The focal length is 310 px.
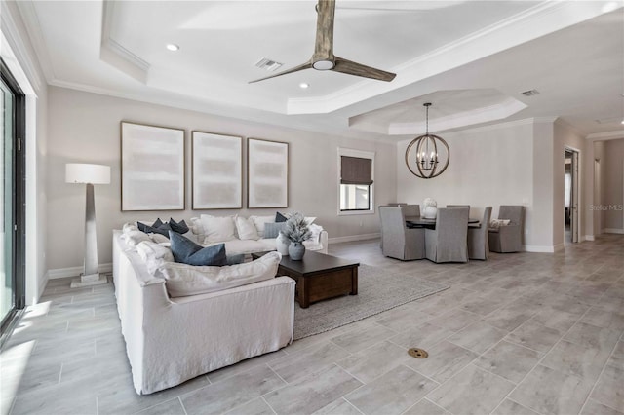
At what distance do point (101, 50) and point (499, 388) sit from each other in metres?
5.05

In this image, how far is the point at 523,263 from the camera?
5457 millimetres

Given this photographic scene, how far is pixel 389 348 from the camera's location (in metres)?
2.46

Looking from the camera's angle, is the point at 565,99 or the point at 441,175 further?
the point at 441,175

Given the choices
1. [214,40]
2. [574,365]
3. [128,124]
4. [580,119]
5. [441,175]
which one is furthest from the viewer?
[441,175]

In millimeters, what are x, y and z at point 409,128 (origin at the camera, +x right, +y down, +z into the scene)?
(2554, -2071, 8062)

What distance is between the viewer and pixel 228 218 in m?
5.30

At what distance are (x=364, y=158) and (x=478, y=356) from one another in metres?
6.49

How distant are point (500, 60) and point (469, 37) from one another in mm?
488

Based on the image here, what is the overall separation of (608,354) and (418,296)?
1.64 metres

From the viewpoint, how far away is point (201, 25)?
11.2ft

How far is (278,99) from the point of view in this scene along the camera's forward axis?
19.3 ft

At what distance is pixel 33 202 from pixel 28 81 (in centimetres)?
123

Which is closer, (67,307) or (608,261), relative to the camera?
(67,307)

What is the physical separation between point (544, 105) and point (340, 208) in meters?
4.60

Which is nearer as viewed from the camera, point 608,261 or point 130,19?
point 130,19

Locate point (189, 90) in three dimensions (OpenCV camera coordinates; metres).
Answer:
(-1.93, -1.85, 4.88)

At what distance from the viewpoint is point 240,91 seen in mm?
5371

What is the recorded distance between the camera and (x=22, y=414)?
1698mm

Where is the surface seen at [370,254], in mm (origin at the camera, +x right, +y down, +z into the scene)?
(1156, 942, 6164)

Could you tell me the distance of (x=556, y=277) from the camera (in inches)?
179

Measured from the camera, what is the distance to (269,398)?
6.04ft

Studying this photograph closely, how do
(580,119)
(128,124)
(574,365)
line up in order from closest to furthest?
(574,365) → (128,124) → (580,119)
